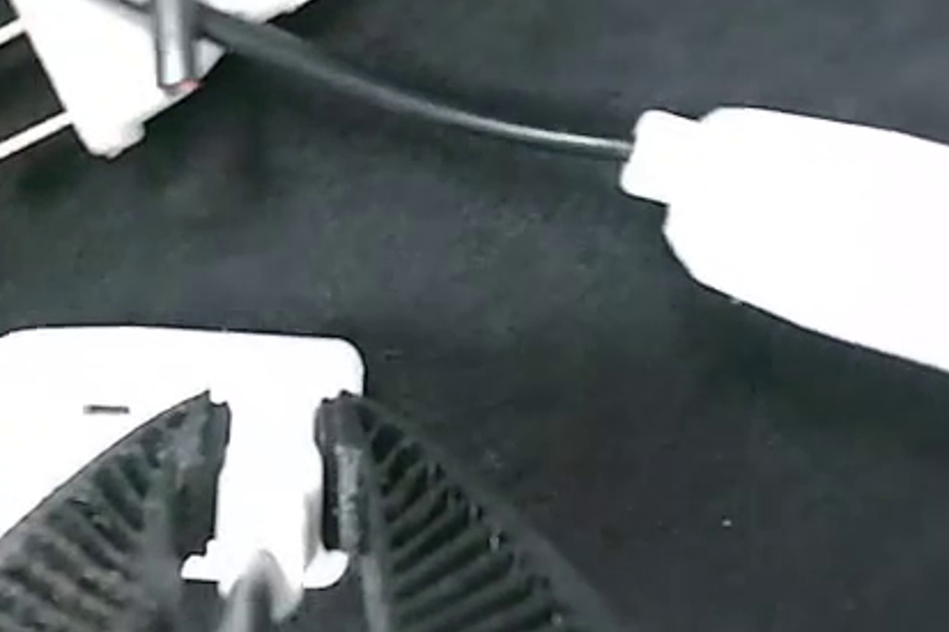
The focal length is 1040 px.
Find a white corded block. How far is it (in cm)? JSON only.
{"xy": [899, 244], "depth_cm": 10.4}
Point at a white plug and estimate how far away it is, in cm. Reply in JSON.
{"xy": [93, 44], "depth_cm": 12.9}
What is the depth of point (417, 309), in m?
0.14
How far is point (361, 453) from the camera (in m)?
0.12
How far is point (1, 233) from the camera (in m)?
0.15
